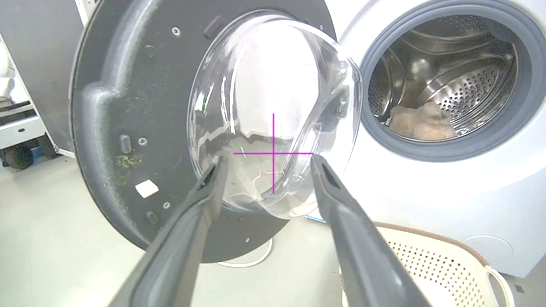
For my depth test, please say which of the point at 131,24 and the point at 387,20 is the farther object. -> the point at 387,20
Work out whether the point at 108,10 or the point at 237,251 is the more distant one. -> the point at 237,251
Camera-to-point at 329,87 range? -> 282 millimeters
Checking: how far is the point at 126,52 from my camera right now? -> 167 millimeters
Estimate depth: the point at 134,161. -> 189 millimeters
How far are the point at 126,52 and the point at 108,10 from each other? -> 35 millimeters
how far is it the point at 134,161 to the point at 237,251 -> 210 millimeters
